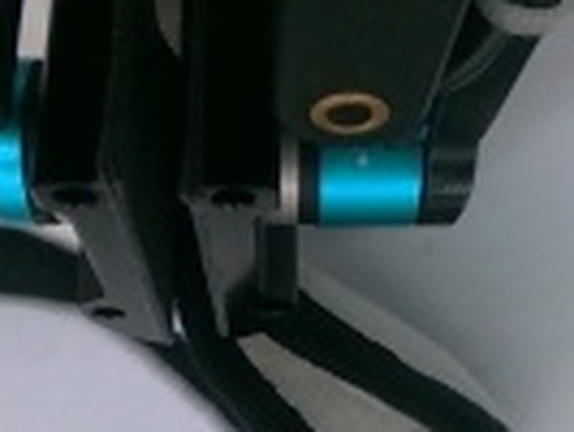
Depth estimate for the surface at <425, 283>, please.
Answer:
13.3cm, roughly.
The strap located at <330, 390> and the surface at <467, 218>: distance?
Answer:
About 3.0cm.
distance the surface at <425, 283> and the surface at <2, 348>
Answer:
I get 6.7cm.
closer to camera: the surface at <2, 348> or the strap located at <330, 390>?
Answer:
Closer: the strap located at <330, 390>
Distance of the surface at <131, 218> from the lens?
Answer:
About 8.6cm.
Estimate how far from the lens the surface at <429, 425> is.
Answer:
The camera is 13.1cm from the surface at <429, 425>.
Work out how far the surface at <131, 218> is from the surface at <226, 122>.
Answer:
It's about 1.3cm.
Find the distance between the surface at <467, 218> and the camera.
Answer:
That's 12.8cm.
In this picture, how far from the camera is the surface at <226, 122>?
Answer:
8.3cm.
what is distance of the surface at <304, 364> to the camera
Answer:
It's 12.3cm away.
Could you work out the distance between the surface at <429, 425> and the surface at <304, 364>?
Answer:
It comes to 2.2cm.
